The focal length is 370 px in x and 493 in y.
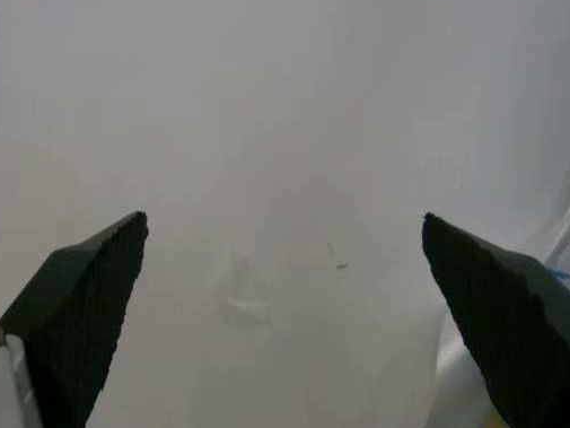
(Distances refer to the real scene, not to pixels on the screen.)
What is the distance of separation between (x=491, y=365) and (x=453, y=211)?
0.366 metres

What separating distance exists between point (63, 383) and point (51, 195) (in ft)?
1.449

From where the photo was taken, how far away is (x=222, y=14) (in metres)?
0.416

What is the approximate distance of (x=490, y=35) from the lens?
418mm

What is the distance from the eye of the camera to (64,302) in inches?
3.08

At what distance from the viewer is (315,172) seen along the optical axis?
1.423 feet

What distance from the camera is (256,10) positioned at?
1.361ft

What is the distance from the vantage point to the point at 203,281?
44.8cm

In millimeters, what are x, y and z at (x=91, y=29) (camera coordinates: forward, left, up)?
(419, 230, 164)

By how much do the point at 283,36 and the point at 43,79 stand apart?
0.970 ft

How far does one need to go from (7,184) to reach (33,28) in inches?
5.94

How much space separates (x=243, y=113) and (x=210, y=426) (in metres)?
0.303

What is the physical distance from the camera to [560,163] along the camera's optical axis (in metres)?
0.431

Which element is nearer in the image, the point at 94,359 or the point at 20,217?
the point at 94,359

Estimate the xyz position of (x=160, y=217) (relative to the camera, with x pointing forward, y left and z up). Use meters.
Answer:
(0.441, 0.154, -0.003)

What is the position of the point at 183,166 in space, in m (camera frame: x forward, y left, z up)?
(0.434, 0.123, 0.043)

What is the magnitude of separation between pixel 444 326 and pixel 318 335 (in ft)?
0.473

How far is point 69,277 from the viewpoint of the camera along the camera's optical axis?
85 millimetres

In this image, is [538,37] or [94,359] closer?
[94,359]

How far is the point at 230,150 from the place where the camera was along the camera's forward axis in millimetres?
432
